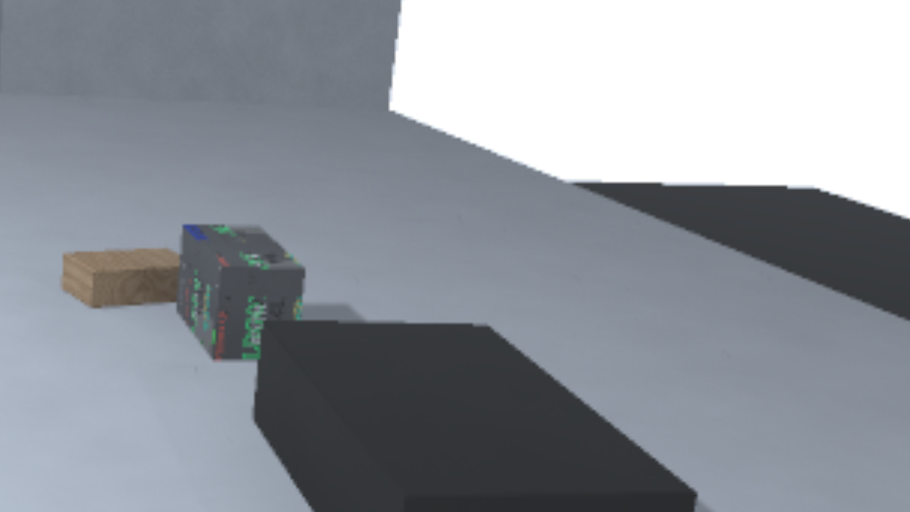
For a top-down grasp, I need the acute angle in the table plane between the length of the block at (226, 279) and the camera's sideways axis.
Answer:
67 degrees
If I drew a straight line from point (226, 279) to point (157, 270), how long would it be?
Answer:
9.8 centimetres
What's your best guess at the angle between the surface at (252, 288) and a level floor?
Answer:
90 degrees
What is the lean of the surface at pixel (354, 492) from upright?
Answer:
0 degrees
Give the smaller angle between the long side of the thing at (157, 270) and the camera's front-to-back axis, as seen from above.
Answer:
49 degrees
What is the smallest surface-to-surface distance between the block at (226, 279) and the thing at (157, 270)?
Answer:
1.3 centimetres
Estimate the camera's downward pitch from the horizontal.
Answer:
13 degrees
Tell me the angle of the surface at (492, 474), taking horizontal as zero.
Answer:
0 degrees
